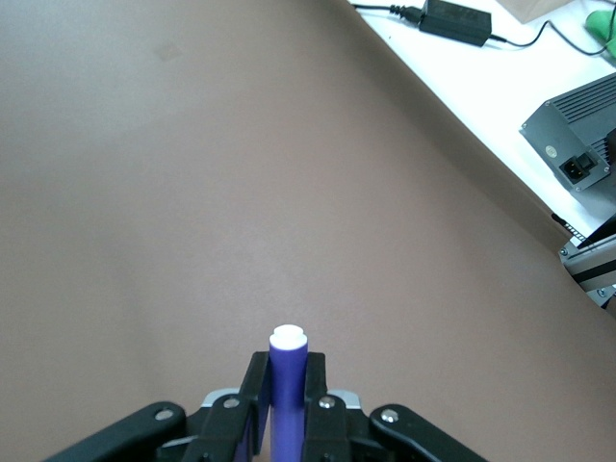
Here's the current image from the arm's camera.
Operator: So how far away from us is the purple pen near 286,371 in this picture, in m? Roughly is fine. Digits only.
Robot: 0.15
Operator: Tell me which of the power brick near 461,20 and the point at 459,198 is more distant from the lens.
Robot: power brick near 461,20
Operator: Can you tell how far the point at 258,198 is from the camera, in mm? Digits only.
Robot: 408
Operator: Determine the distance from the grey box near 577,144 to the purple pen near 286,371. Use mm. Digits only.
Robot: 484
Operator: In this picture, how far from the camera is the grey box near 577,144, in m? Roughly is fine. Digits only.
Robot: 0.45
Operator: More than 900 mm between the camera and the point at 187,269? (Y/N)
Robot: N
